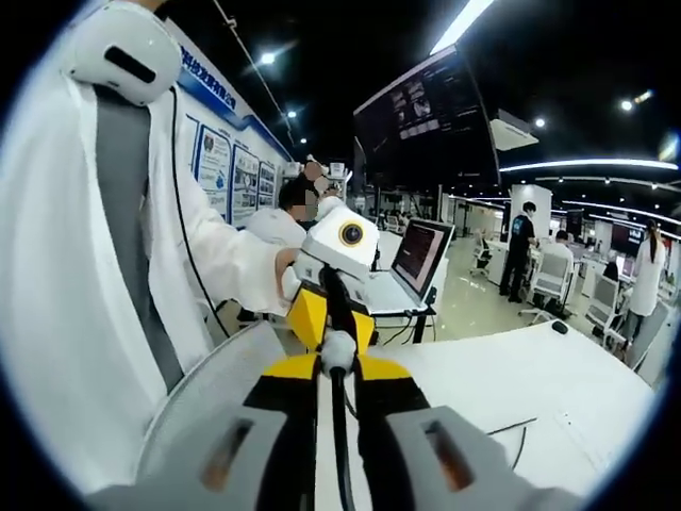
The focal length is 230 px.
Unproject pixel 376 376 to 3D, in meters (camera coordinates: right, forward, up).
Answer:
(0.015, 0.085, -0.051)

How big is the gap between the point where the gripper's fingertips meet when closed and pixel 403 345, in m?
0.604

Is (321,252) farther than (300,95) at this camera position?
No

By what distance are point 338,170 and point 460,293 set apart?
320.1 cm

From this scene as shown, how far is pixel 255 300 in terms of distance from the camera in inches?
11.96

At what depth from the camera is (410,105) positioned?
52.9 centimetres

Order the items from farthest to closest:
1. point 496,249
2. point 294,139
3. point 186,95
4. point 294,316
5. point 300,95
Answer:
point 294,139 > point 496,249 > point 300,95 > point 186,95 > point 294,316

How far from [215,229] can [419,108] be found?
1.944 ft

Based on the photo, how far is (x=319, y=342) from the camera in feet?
0.428

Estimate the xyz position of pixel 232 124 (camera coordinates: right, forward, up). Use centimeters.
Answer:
(-124.4, 204.2, 153.3)

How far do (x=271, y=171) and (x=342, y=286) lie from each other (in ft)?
12.843

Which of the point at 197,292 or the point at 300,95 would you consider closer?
the point at 197,292

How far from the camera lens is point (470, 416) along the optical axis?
0.338 metres

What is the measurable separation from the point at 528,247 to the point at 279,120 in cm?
443.4

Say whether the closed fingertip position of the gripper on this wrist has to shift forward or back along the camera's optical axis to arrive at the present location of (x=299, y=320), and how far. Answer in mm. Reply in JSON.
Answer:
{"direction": "forward", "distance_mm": 27}

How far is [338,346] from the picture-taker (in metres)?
0.125

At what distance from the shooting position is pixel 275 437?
1.70 inches

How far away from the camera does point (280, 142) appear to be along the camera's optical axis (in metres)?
3.557

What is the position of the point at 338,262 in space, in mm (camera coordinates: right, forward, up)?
(-2, 247, -6)

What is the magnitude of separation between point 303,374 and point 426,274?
59.9cm

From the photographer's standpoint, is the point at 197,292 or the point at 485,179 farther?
the point at 485,179

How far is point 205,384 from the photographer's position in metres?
0.197

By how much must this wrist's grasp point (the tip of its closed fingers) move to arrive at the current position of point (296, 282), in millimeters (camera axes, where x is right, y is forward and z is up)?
(-41, 60, 40)

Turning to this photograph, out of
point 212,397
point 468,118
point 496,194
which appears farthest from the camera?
point 496,194

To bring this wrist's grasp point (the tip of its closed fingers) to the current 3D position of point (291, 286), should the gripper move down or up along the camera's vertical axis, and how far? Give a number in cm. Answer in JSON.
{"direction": "up", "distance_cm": 3.6}

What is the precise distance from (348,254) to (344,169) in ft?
14.559

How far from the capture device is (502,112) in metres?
1.812
